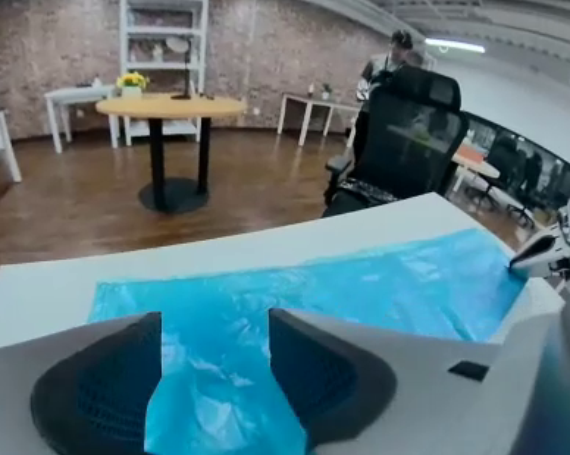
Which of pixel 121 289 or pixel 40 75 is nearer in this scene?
pixel 121 289

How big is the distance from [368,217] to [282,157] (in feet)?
8.56

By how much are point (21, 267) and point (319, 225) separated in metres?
0.36

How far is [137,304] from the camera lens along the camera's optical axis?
0.15 metres

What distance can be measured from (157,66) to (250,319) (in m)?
2.98

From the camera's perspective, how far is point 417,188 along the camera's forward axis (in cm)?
113.2

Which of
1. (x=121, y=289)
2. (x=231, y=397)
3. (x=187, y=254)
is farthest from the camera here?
(x=187, y=254)

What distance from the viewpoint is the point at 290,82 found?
3515 mm

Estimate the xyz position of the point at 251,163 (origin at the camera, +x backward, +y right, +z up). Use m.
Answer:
(-2.444, -0.355, 0.726)

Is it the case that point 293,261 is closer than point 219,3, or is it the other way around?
point 293,261

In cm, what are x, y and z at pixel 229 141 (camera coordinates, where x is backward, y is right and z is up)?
(-294.5, -74.3, 123.1)

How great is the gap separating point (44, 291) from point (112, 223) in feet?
4.55

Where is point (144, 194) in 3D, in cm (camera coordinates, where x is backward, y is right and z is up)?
(-147.2, -107.7, 24.6)

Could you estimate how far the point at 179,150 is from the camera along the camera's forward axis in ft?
7.77

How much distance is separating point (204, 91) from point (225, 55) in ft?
2.16

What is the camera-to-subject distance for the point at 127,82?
106.3 cm

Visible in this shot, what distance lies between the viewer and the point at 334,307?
0.21 meters

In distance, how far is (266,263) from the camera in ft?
0.76

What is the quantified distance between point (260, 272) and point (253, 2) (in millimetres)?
4037

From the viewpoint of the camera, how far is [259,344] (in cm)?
16.3

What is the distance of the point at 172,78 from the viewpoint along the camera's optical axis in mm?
2484

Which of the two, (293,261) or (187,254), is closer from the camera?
(187,254)

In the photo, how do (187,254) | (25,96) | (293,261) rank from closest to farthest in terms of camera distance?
1. (187,254)
2. (293,261)
3. (25,96)
